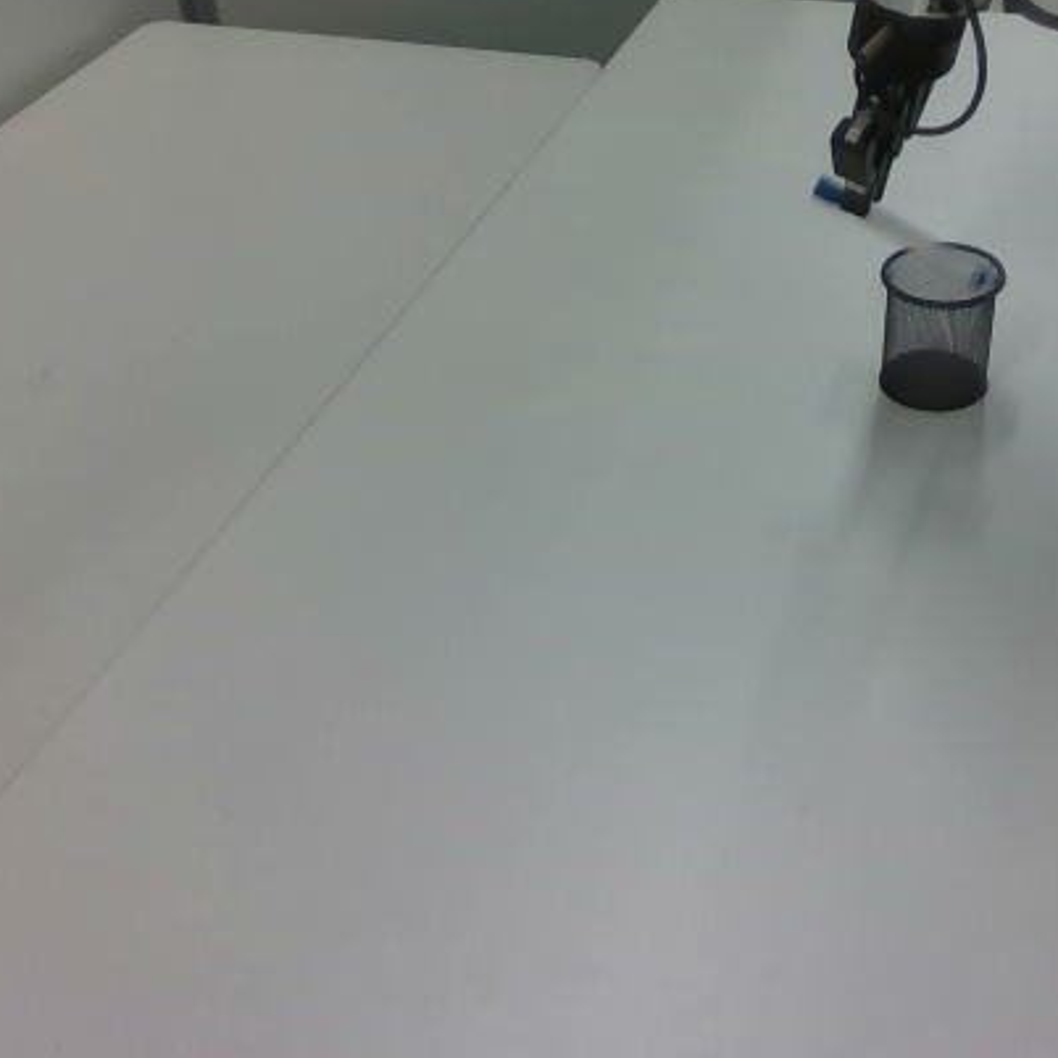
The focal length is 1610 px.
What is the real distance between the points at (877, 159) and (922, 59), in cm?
9.3
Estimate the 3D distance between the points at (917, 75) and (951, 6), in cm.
6.3
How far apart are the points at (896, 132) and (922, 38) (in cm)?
8.6
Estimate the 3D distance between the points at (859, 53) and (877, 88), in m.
0.03
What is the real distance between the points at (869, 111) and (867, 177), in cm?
5.3
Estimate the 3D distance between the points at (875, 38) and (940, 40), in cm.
4.3
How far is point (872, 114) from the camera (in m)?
1.09
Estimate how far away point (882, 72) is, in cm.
107.3
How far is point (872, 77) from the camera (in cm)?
108.0
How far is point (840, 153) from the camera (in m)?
1.11
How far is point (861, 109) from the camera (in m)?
1.09
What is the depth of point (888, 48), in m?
1.06
